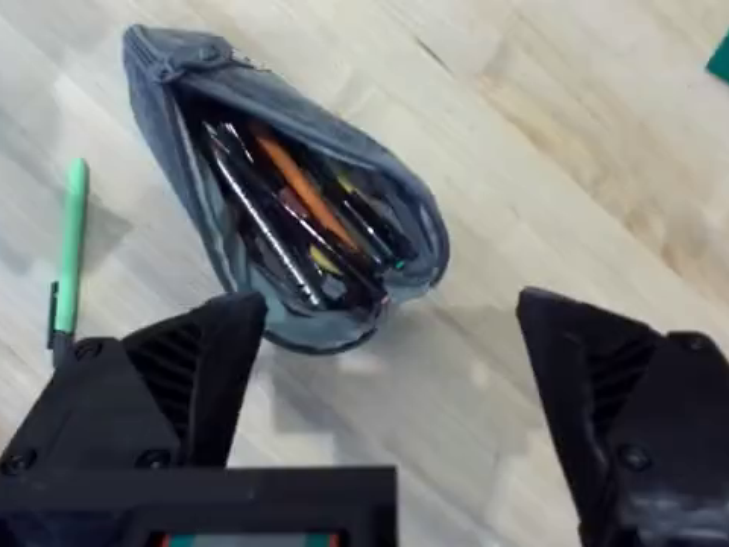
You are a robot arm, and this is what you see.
**Question:** Check whether the distance from the camera to the surface at column 286, row 336 is below 500 mm.
a. Yes b. No
**Answer:** a. Yes

**Question:** What distance separates the surface at column 549, row 452 from the camera?
a. 804 mm b. 377 mm c. 177 mm
**Answer:** b. 377 mm

**Question:** Along the viewing direction, how far away is the surface at column 357, row 486?
a. 79 mm b. 55 mm c. 113 mm
**Answer:** c. 113 mm

**Question:** Estimate how far from the lens the surface at column 163, row 271 is.
a. 1338 mm b. 377 mm c. 2521 mm d. 710 mm
**Answer:** b. 377 mm

**Question:** Tell me the distance from the camera to the surface at column 110, row 300.
a. 168 mm b. 113 mm c. 251 mm d. 376 mm
**Answer:** d. 376 mm

**Question:** the depth at the surface at column 559, row 228?
a. 236 mm b. 621 mm c. 383 mm d. 146 mm
**Answer:** c. 383 mm

**Question:** How far away does the surface at column 343, row 242 sit from the point where this was shot?
a. 206 mm b. 75 mm c. 342 mm d. 124 mm
**Answer:** c. 342 mm

**Question:** Next, the distance between the surface at column 286, row 336 and the surface at column 163, row 271.
a. 220 mm b. 640 mm c. 375 mm d. 129 mm
**Answer:** d. 129 mm

